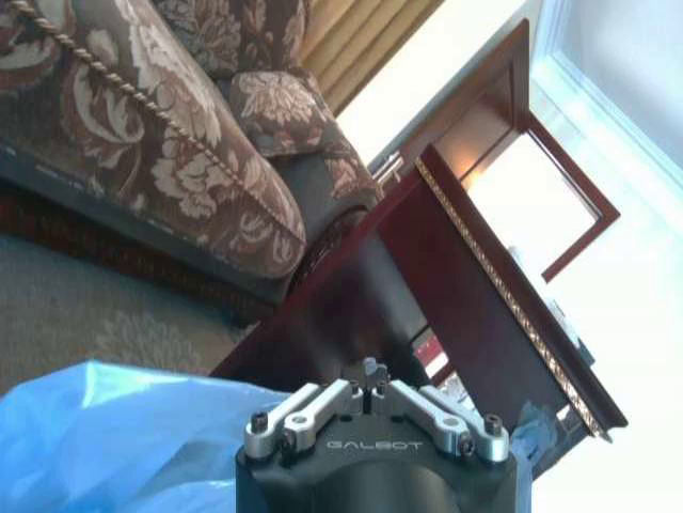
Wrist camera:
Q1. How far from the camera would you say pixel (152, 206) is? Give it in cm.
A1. Maybe 72.0 centimetres.

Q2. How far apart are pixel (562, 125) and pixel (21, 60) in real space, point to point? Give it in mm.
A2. Around 3347 millimetres.

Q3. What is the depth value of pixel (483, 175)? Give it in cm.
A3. About 305.5 centimetres from the camera.

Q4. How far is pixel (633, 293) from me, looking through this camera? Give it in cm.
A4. Looks like 241.4 centimetres.

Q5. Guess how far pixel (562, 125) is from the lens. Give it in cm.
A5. The depth is 287.4 centimetres.

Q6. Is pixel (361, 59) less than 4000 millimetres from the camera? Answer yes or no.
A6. Yes

